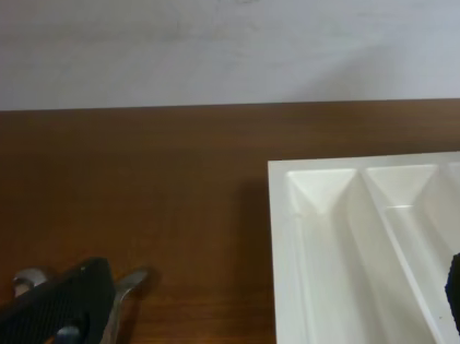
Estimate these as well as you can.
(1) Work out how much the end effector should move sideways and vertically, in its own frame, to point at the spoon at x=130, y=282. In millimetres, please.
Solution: Move 126mm to the left and 155mm down.
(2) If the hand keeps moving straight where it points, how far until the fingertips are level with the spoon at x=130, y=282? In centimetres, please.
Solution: Still 14.2cm.
